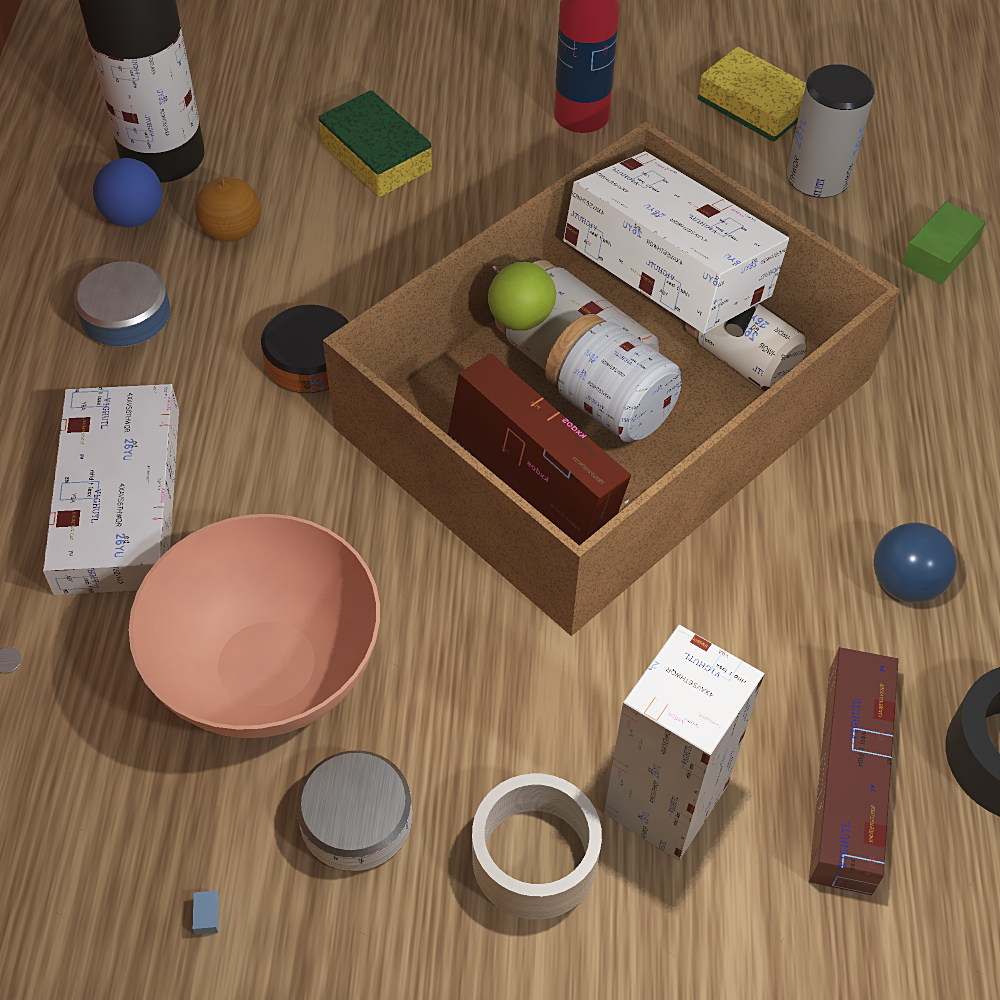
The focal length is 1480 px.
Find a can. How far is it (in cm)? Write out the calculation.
Location: (122, 304)
Endpoints: (78, 315), (166, 293)
Apparent span = √((166 - 78)² + (315 - 293)²) = 91 px
True span ≈ 8.3 cm
Depth = focal length · true span / apparent span = 1480 · 8.3 / 91 = 135.0 cm
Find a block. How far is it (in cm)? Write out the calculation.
Location: (205, 912)
Endpoints: (206, 891), (206, 933)
Apparent span = 933 - 891 = 42 px
True span ≈ 3.0 cm
Depth = focal length · true span / apparent span = 1480 · 3.0 / 42 = 105.7 cm
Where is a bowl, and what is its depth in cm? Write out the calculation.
Location: (255, 625)
Endpoints: (129, 626), (378, 626)
Apparent span = 378 - 129 = 249 px
True span ≈ 19.0 cm
Depth = focal length · true span / apparent span = 1480 · 19.0 / 249 = 112.9 cm
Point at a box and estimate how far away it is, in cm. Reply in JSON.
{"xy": [535, 449], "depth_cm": 119.9}
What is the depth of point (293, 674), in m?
1.187
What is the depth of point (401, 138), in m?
1.508
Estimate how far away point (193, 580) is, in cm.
119.3
